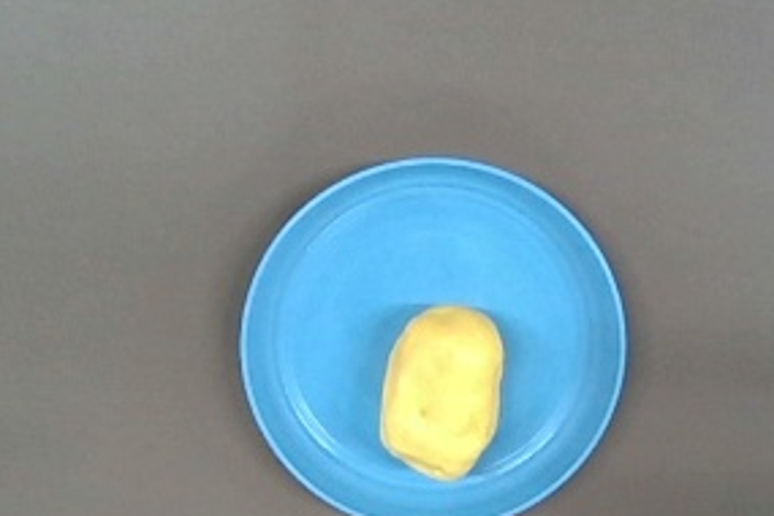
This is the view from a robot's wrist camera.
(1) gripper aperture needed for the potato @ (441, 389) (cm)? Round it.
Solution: 6 cm
